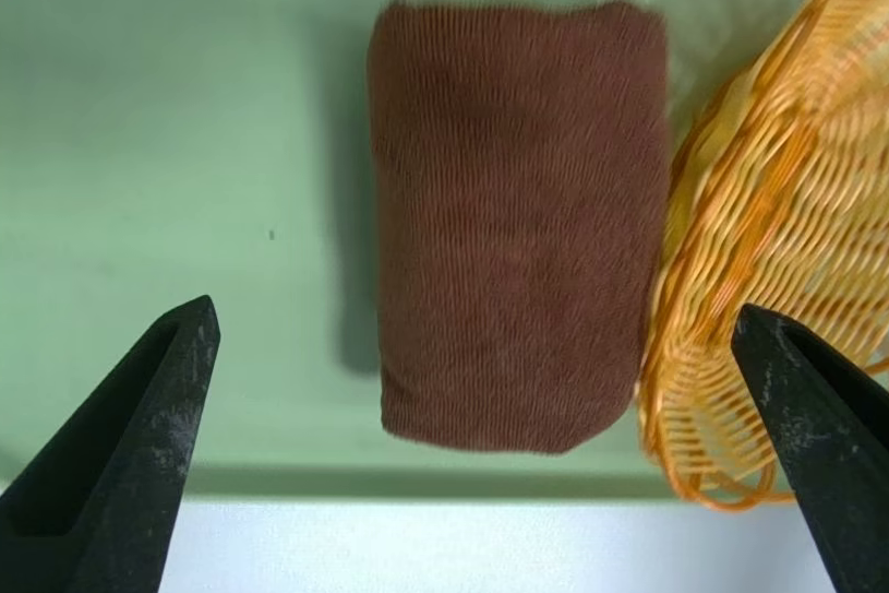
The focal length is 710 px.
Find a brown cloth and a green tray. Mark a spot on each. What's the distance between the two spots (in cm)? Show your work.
Brown cloth: pixel (515, 92), depth ≈ 16.5 cm
Green tray: pixel (146, 176), depth ≈ 20.1 cm
Gap across the image ≈ 10.1 cm
Depth gap = 20.1 - 16.5 = 3.6 cm
Total distance = sqrt(gap across the image^2 + depth gap^2) = sqrt(10.1^2 + 3.6^2) = 10.7 cm
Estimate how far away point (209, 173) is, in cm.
20.6
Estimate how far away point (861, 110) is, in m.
0.249
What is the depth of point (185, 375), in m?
0.106
